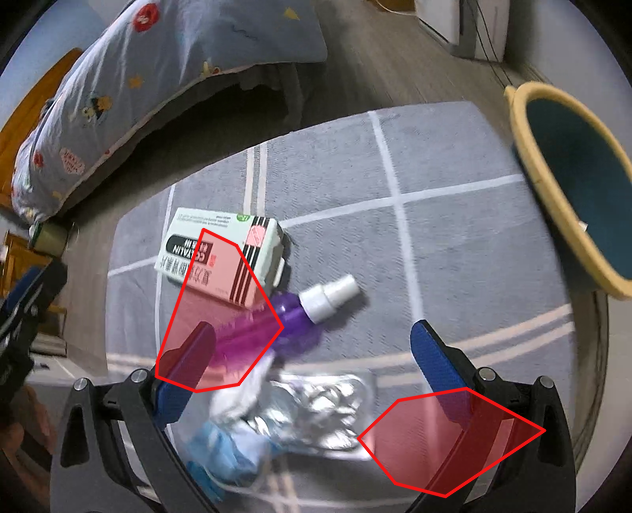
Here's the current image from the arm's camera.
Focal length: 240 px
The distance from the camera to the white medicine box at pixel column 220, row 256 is 19 cm.
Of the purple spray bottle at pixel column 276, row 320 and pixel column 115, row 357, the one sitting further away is pixel column 115, row 357.
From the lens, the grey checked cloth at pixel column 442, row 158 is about 18 cm away.
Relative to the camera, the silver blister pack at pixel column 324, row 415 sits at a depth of 14 cm.
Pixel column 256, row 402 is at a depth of 15 cm.
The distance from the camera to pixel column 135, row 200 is 68 cm.
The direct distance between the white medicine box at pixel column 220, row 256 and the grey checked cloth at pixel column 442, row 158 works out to 21 cm.
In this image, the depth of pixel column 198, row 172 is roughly 26 cm.
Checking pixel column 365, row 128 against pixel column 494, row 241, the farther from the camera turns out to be pixel column 365, row 128.
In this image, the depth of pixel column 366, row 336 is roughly 16 cm.
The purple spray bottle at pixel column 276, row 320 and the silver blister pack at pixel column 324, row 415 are 7 cm apart.
